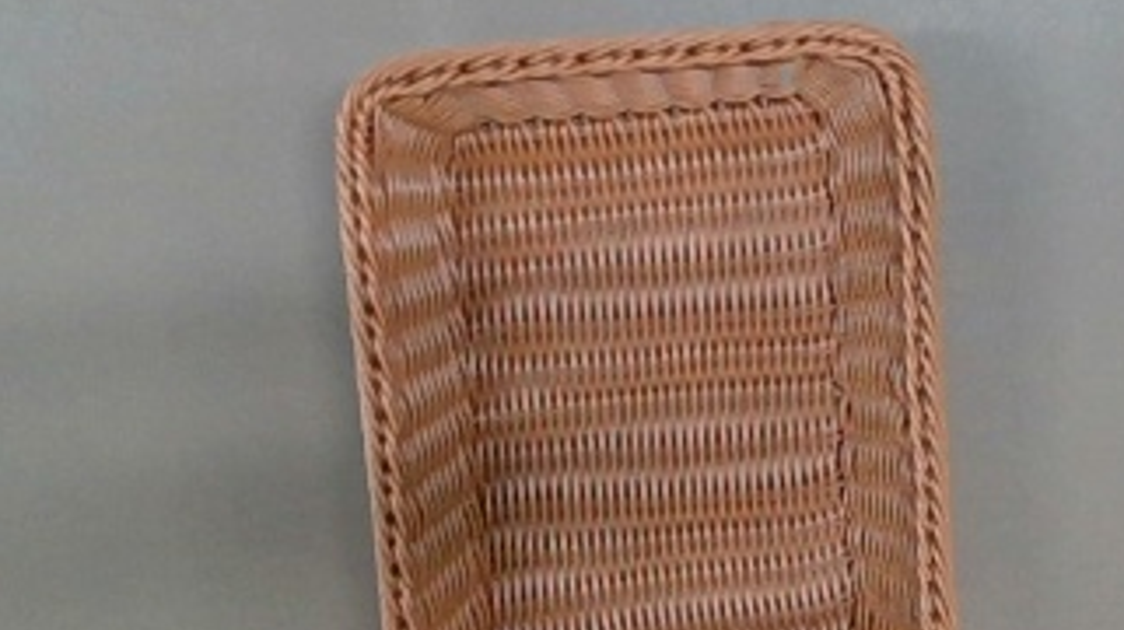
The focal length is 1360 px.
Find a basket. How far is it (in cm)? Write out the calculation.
Pixel: (642, 257)
Edges: (370, 450), (939, 407)
Span in the image = √((939 − 370)² + (450 − 407)²) = 571 px
Real span ≈ 24.0 cm
Depth = focal length × real span / span in the image = 1360 × 24.0 / 571 = 57.2 cm
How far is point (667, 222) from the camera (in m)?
0.613
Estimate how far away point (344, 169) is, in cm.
55.8
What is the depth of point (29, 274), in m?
0.615
